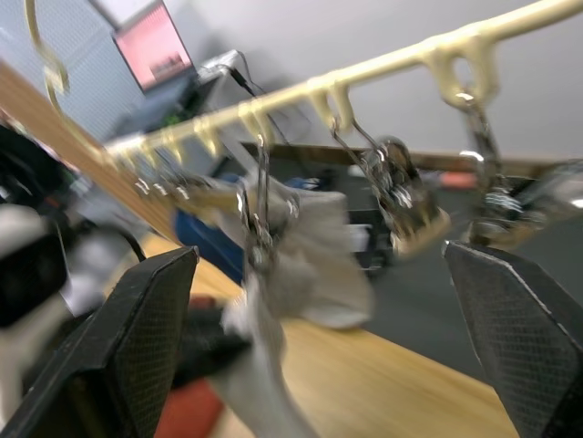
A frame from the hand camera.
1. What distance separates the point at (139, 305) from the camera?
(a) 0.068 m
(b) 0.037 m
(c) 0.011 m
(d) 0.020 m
(a)
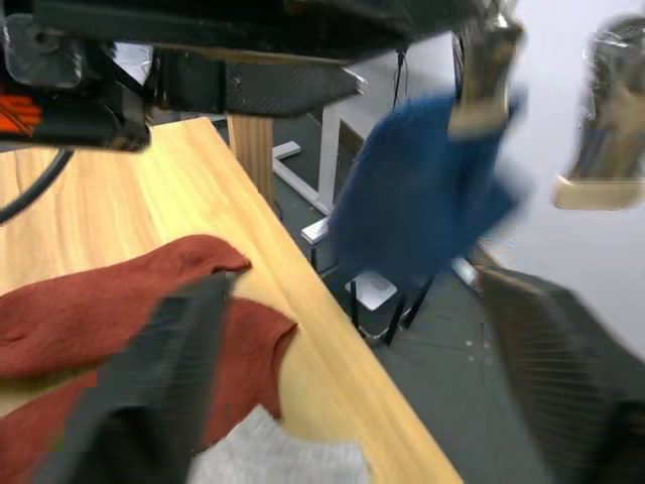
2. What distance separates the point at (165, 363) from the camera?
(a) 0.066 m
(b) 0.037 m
(a)
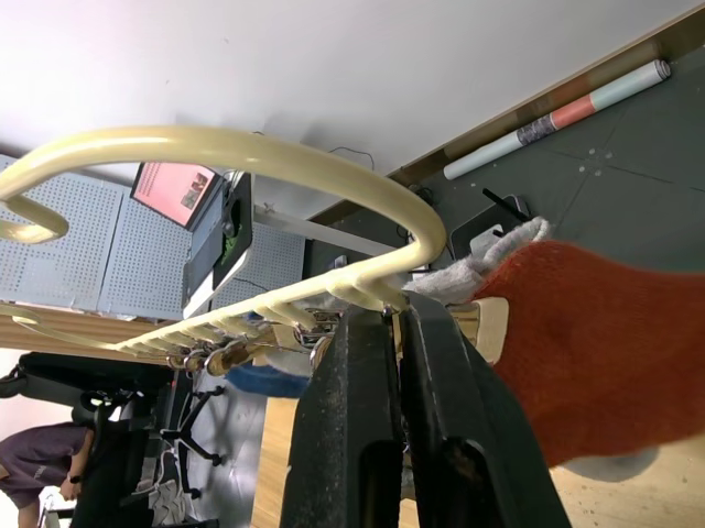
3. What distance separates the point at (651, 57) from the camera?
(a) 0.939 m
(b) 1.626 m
(a)
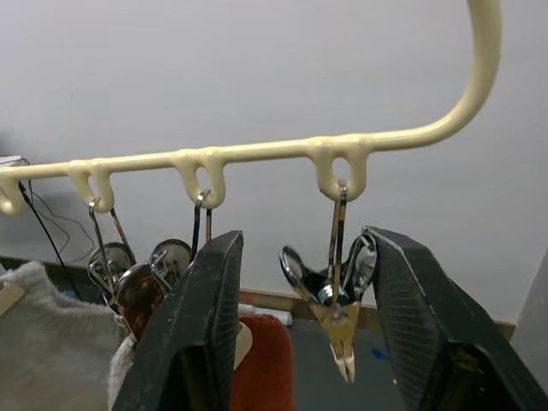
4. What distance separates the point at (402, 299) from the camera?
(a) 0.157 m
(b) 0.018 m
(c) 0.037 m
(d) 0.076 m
(d)
